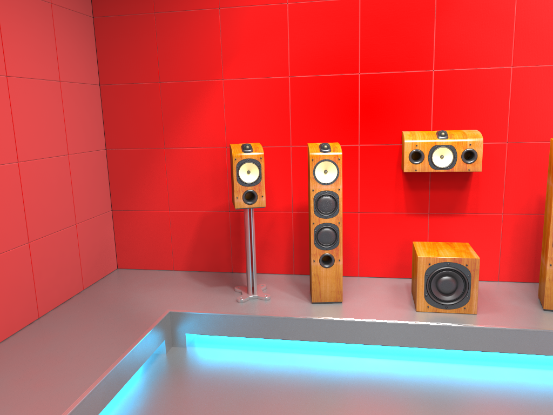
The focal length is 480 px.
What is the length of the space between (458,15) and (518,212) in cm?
141

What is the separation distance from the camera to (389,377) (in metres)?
2.73

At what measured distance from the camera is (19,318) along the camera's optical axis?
2.90m

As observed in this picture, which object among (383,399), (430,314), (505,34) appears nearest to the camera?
(383,399)

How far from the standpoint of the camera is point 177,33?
3.55m

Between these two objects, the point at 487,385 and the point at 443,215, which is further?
the point at 443,215

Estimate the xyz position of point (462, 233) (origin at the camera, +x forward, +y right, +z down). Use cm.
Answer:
(345, 134, 18)

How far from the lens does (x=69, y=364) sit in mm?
2481

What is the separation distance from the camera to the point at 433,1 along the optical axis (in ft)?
10.5

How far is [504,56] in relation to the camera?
3.18m

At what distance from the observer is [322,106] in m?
3.46

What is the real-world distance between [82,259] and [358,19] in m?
2.62

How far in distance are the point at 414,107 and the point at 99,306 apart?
2559 mm

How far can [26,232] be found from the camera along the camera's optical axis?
2951 millimetres

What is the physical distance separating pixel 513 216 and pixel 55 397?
3033 mm

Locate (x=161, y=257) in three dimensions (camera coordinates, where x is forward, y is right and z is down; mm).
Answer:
(3930, -942, 410)

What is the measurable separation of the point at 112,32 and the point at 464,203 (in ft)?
9.52

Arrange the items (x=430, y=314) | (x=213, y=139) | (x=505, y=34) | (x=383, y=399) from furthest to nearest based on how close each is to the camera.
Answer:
(x=213, y=139) > (x=505, y=34) > (x=430, y=314) > (x=383, y=399)

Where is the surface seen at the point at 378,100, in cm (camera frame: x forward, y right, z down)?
(338, 72, -76)

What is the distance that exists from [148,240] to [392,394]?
228 centimetres

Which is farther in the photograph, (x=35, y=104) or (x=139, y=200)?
(x=139, y=200)

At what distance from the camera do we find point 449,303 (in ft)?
9.65

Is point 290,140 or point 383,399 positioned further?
point 290,140
